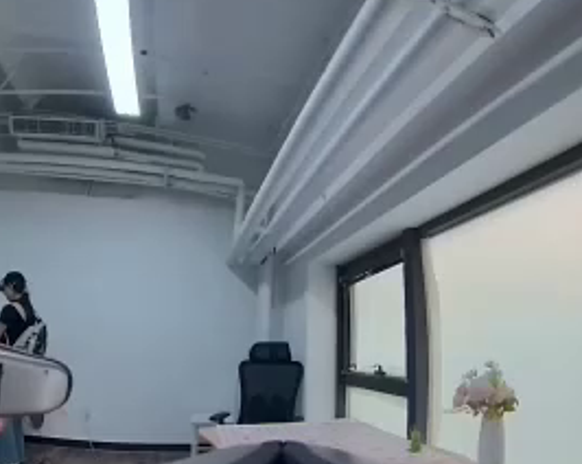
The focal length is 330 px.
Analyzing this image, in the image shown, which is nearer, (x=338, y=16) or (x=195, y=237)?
(x=338, y=16)

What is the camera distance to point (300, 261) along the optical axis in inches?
111.44

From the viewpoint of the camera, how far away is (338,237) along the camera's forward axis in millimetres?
2187

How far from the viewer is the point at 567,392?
0.884 meters

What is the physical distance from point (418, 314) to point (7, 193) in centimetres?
406.8

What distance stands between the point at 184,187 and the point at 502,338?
3.053 m

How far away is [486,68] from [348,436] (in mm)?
1514

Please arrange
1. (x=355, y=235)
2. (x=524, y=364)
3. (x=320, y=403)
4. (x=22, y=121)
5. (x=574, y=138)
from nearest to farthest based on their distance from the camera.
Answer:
1. (x=574, y=138)
2. (x=524, y=364)
3. (x=355, y=235)
4. (x=320, y=403)
5. (x=22, y=121)

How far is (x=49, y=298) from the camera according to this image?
279.4 cm

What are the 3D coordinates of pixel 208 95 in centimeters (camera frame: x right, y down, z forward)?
(-73.2, -124.9, 289.4)

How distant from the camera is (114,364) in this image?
2.803m

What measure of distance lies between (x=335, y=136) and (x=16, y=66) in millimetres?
2814

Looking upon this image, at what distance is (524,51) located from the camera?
915 mm

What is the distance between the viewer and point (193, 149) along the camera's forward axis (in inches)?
128.45

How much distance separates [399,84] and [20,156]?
3.300 metres

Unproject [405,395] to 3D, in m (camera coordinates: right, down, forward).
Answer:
(0.667, 0.921, 1.689)

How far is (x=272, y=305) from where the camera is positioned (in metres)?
3.156

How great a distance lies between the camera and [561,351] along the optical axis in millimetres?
958

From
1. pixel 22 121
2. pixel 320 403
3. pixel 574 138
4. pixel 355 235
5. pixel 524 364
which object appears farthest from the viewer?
pixel 22 121

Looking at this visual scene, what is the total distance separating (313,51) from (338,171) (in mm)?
1348

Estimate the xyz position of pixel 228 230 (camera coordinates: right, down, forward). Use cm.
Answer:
(-68.6, -1.9, 361.6)

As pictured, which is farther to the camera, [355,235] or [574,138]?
[355,235]

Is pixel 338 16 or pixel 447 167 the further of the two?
pixel 338 16
